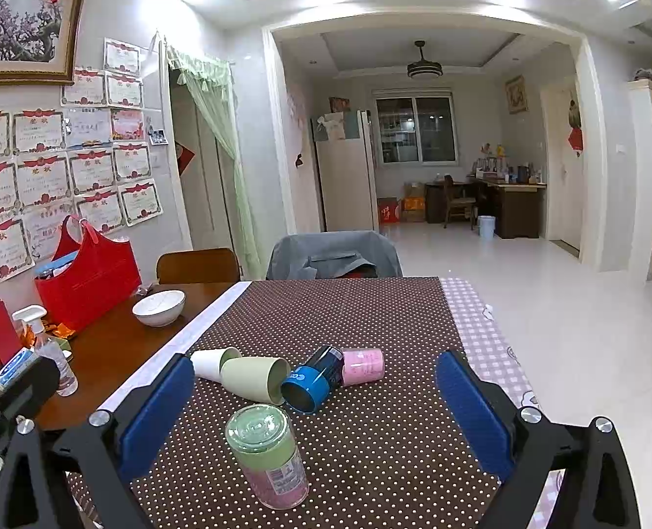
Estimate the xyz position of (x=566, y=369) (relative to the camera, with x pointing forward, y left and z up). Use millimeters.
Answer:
(1204, -1341, -570)

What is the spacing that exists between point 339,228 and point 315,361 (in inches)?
146.09

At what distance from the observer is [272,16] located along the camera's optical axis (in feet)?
6.413

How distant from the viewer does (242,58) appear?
7.019 ft

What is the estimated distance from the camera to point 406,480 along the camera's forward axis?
289 millimetres

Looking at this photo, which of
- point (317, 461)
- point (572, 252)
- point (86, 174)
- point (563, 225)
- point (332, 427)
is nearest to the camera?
point (317, 461)

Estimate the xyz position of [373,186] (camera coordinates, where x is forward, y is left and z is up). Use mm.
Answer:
(3847, -628, 1022)

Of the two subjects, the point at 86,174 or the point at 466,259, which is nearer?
the point at 86,174

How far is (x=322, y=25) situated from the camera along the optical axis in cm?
202.2

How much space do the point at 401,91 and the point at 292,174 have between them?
3.102 metres

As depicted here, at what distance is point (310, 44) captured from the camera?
2.755 metres

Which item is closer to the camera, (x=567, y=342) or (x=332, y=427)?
(x=332, y=427)

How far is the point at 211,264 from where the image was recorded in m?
1.165

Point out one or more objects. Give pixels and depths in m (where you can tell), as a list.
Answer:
- clear cup (267,456)
- dotted brown cloth (363,466): 0.321 m

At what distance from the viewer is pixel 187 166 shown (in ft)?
7.540

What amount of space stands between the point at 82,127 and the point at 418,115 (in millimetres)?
4811

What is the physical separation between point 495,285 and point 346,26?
2601 mm

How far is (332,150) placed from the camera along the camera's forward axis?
376.0cm
